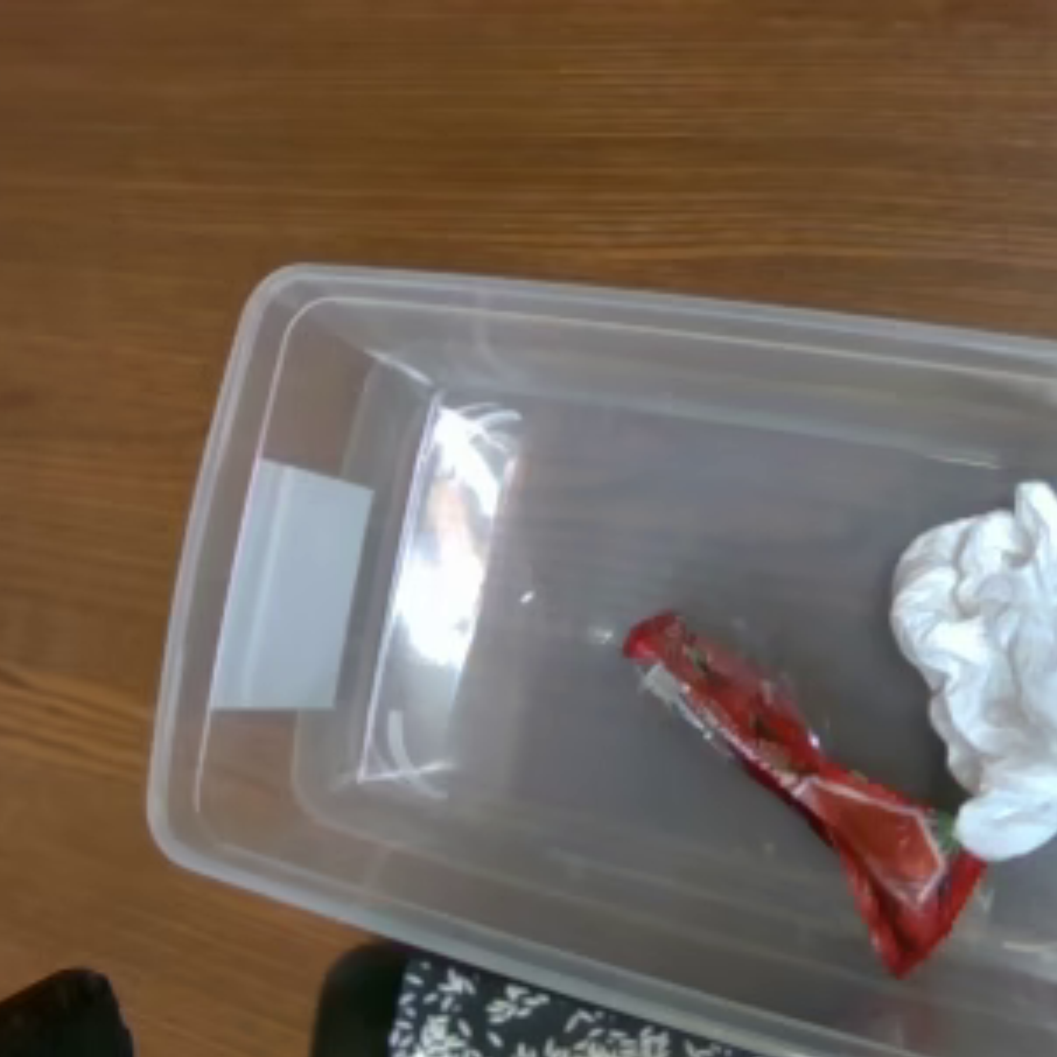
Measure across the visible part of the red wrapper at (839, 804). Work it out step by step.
Real size ≈ 12.4 cm
Endpoints: (691, 630), (948, 931)
Size in the image = √((948 − 691)² + (931 − 630)²) = 396 px
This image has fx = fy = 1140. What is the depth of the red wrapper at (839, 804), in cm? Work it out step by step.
Distance from the camera = focal length × real size ÷ size in the image = 1140 × 12.4 ÷ 396 = 35.7 cm
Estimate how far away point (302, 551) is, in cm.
38.4
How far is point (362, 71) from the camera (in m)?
0.465
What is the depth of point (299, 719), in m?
0.400
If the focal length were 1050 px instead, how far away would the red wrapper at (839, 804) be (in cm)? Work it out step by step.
Distance from the camera = focal length × real size ÷ size in the image = 1050 × 12.4 ÷ 396 = 32.9 cm
